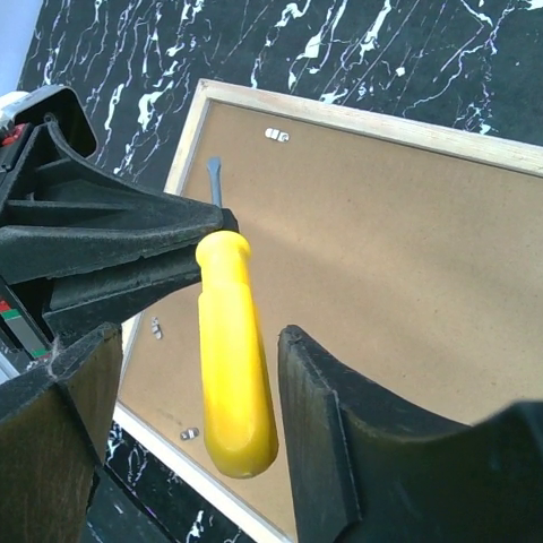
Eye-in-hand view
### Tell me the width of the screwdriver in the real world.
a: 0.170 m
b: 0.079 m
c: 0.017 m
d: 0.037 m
c

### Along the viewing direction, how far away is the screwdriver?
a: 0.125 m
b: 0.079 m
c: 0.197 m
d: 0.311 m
a

